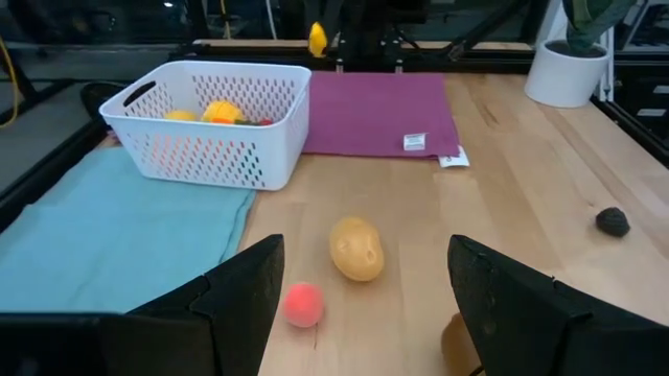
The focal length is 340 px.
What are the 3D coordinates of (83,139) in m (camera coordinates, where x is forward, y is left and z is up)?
(0.423, 0.321, 0.066)

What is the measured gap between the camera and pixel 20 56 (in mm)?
2855

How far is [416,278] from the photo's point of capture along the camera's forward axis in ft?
0.924

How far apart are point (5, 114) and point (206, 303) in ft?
9.632

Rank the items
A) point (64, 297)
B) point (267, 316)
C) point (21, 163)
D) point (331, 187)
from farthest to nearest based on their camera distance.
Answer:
point (21, 163) → point (331, 187) → point (64, 297) → point (267, 316)

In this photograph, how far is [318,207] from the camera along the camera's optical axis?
0.346m

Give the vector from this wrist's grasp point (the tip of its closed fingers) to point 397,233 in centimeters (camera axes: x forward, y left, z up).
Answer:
(21.0, -4.7, -2.1)

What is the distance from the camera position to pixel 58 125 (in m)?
2.000

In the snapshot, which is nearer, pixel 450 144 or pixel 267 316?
pixel 267 316

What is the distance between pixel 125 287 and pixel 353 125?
1.040ft

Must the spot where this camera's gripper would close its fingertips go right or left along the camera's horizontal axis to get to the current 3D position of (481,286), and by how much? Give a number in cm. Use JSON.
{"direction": "right", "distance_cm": 2.6}

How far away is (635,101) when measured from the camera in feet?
2.010

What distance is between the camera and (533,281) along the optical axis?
7.3 centimetres

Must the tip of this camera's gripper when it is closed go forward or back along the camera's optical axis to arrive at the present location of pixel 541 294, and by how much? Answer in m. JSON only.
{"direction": "back", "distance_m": 0.042}

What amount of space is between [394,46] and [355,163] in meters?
0.324

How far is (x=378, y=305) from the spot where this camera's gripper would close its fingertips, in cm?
16.9

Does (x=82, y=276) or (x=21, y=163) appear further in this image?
(x=21, y=163)

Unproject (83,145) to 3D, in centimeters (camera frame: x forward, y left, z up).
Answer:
(42.0, 31.9, 5.7)

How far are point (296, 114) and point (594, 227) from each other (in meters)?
0.313

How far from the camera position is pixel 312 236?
316 mm

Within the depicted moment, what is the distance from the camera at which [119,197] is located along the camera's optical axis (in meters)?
0.355

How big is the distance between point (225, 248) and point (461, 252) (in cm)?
25.1

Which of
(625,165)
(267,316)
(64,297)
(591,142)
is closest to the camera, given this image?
(267,316)

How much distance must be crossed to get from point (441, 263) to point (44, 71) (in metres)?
3.493

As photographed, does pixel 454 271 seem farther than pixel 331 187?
No

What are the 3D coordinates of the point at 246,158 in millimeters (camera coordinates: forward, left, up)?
(329, 89, 32)

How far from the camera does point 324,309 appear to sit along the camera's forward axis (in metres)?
0.260
